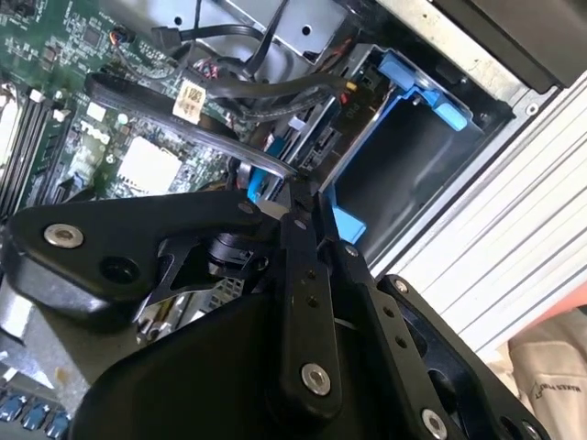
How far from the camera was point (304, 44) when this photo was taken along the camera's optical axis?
0.21m

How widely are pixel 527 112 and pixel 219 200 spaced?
136 mm

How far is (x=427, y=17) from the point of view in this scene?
0.14 m

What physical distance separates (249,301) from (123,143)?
0.931 ft

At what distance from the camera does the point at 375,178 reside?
0.26 m

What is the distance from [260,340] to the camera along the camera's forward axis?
7.6 centimetres

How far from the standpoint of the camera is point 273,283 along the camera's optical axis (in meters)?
0.09

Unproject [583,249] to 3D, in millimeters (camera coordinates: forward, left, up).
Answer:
(372, -302, -32)

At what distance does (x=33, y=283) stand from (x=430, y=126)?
0.753ft

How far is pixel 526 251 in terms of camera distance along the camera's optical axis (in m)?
0.38

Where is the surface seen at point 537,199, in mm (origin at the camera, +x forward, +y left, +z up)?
(350, -239, 19)

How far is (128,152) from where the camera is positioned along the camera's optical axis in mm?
314

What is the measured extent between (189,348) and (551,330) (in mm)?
618

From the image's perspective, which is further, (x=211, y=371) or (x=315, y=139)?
(x=315, y=139)

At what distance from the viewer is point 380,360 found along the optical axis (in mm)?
76

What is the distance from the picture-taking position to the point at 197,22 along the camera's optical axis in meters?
0.26

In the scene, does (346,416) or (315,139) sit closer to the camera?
(346,416)

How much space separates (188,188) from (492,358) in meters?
0.44

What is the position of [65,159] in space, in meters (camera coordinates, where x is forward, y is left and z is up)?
(0.325, 0.205, 0.054)

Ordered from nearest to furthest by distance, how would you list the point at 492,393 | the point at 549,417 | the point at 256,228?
1. the point at 492,393
2. the point at 256,228
3. the point at 549,417

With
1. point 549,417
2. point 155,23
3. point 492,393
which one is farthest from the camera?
point 549,417

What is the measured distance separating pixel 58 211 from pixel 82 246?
11mm
